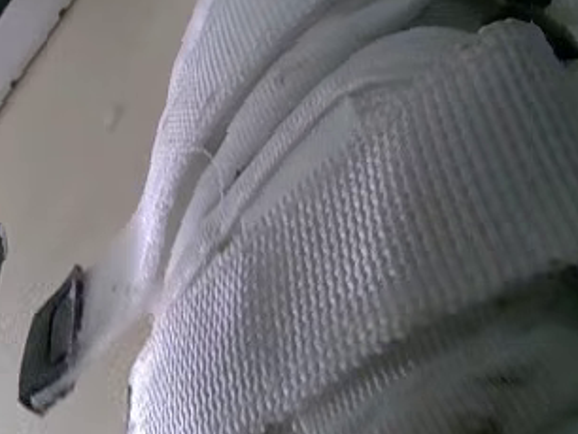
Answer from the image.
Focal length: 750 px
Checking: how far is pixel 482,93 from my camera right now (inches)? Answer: 2.6in
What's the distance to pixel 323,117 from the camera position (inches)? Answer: 3.0in
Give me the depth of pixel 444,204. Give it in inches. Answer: 2.5in
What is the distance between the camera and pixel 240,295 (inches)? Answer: 2.8in
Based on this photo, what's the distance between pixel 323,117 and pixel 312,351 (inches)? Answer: 1.0in
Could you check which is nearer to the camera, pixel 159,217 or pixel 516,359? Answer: pixel 516,359
